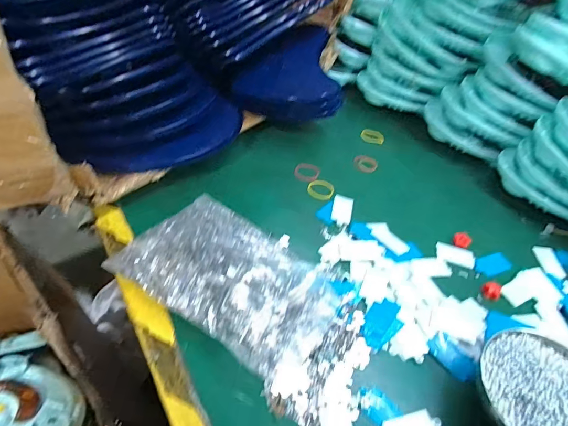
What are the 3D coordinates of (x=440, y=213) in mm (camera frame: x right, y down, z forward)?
(333, 1, 810)

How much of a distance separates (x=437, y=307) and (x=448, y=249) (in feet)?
0.398

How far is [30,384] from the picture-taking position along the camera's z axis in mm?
829

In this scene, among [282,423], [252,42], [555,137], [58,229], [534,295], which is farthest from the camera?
[58,229]

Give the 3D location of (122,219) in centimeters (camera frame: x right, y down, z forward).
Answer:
(-23.6, 1.0, 55.8)

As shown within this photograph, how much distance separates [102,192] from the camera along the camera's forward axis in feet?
1.770

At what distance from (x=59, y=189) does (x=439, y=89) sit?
69.3cm

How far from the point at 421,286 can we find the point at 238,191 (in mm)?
323

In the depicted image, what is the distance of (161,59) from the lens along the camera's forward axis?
67.6 centimetres

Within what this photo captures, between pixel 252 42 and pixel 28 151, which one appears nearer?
pixel 28 151

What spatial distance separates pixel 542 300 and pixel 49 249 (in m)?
1.351

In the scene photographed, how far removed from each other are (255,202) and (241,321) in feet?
0.763

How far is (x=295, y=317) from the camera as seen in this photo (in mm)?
465

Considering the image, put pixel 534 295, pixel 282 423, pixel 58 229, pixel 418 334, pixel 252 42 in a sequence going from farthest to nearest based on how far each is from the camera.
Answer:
1. pixel 58 229
2. pixel 252 42
3. pixel 534 295
4. pixel 418 334
5. pixel 282 423

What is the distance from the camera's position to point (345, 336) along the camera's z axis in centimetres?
47.8

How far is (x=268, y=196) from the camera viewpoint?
647 millimetres

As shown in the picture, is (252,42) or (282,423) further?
(252,42)

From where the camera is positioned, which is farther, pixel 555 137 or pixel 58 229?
pixel 58 229

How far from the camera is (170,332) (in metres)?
0.454

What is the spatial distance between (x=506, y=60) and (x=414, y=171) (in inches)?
10.86

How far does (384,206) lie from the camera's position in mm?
887

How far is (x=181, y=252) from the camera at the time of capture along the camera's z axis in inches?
19.25

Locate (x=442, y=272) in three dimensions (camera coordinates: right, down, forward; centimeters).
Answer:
(24.4, 9.2, 58.5)
